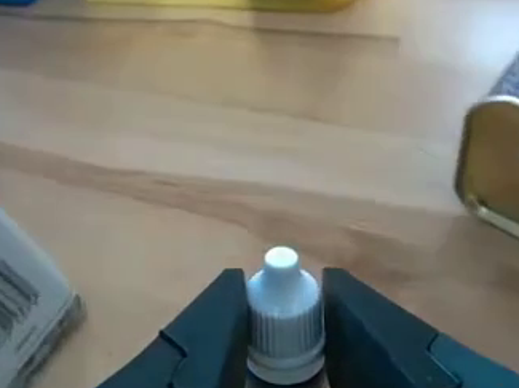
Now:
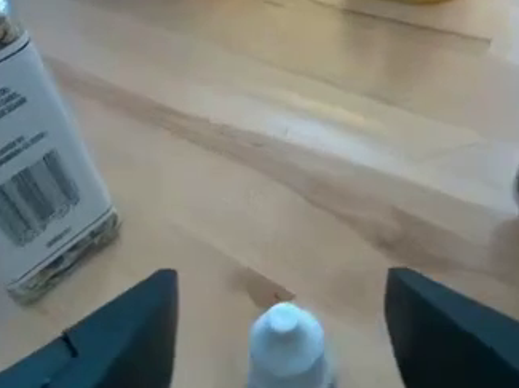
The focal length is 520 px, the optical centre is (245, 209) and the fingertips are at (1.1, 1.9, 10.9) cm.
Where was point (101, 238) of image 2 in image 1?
[69, 323]
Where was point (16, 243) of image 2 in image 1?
out of view
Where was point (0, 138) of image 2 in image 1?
out of view
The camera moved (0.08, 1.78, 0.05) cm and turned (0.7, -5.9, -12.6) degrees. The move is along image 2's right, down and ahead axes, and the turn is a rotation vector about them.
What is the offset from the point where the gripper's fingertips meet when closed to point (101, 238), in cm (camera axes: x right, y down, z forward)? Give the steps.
In image 1: (69, 323)
Lens distortion: small
With the camera's turn undone = (69, 323) rotated by (-0.7, 5.9, 12.6) degrees = (106, 292)
Parallax in y = 292 - 238 = 54 px
Pixels from centre = 292 - 209 = 83 px
Depth = (focal length * move down - pixels from centre * move ahead) / parallax = (520 * 1.78 - 83 * 0.05) / 54 = (925.6 - 4.15) / 54 = 921.45 / 54 = 17.1 cm
Right of the camera = (x - centre x) * depth / focal length = (101 - 245) * 17.1 / 520 = -4.7 cm
Down from the camera = (y - centre y) * depth / focal length = (238 - 209) * 17.1 / 520 = 1.0 cm
Offset = (right, down, depth) - fingertips = (-4.7, 1.0, 17.1) - (1.1, 1.9, 10.9) = (-5.8, -0.9, 6.2) cm
Would the fingertips close on that exact spot? no
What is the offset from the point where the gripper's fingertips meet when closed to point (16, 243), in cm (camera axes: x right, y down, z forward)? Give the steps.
In image 1: out of view, so can't triangulate
Depth by eye ≈ 14.4 cm
Right of the camera = (x - centre x) * depth / focal length = (16 - 245) * 14.4 / 520 = -6.3 cm
Down from the camera = (y - centre y) * depth / focal length = (243 - 209) * 14.4 / 520 = 0.9 cm
Offset = (right, down, depth) - fingertips = (-6.3, 0.9, 14.4) - (1.1, 1.9, 10.9) = (-7.4, -1.0, 3.5) cm
Would the fingertips close on that exact spot? no
